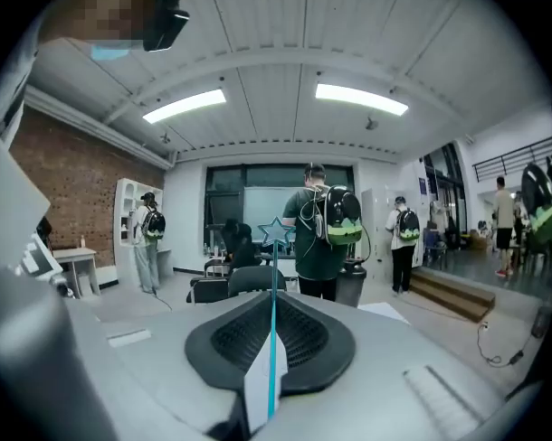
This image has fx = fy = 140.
Is it the case that the surface at (x=308, y=274) is closer to the camera than the surface at (x=176, y=250)? (Y/N)
Y.
Is it the case that the surface at (x=266, y=141) is closer to the camera than the surface at (x=325, y=260)? (Y/N)
N.
Is it the case that the surface at (x=312, y=239) is closer to the camera than the surface at (x=230, y=173)? (Y/N)
Y.
Can you tell how far the surface at (x=263, y=220) is from the camera? [feet] Reply in plain English.
The camera sees the surface at (x=263, y=220) at a depth of 10.3 feet.
